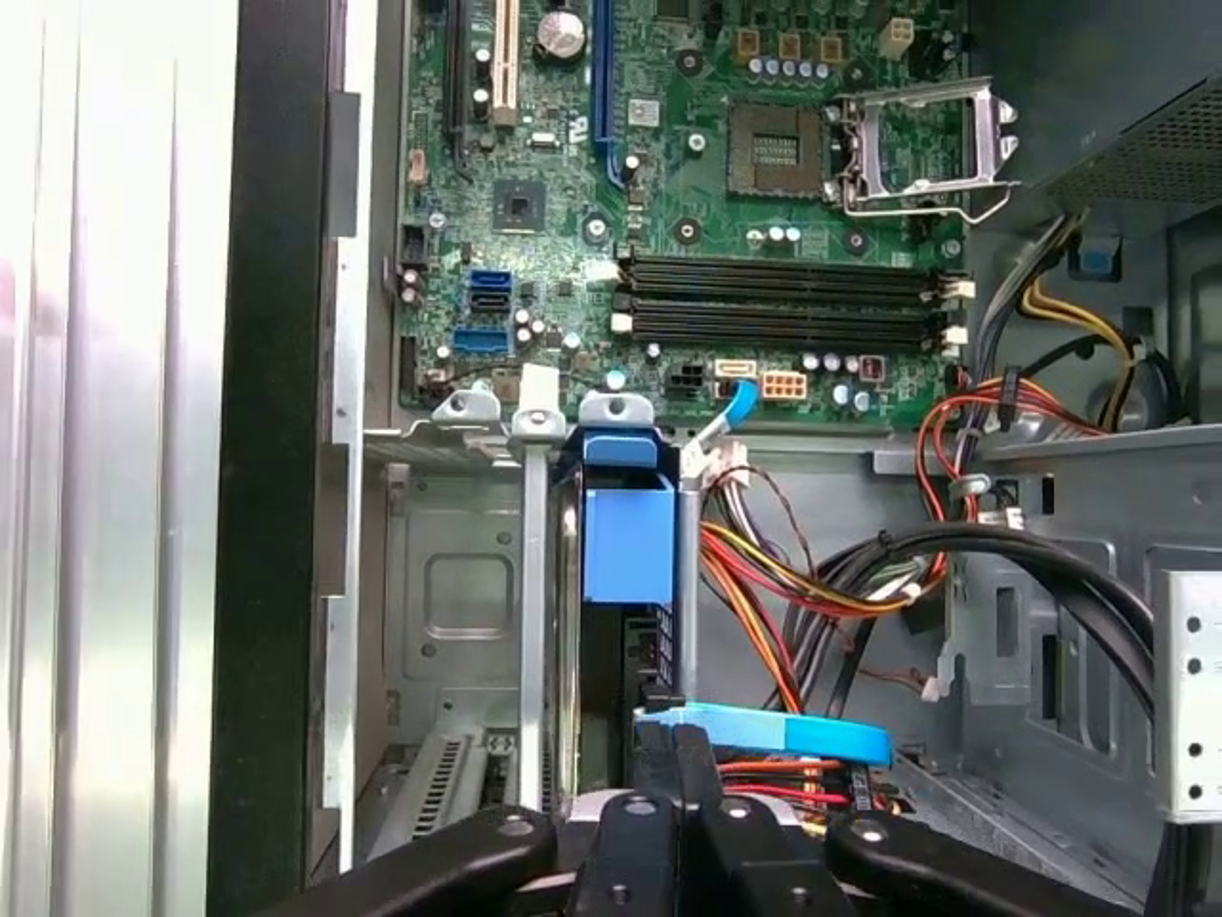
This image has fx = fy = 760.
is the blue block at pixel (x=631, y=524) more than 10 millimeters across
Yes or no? Yes.
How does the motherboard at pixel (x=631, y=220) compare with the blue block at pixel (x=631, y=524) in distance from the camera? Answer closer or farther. Farther.
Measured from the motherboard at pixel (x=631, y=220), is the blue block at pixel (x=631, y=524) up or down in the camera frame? Down.
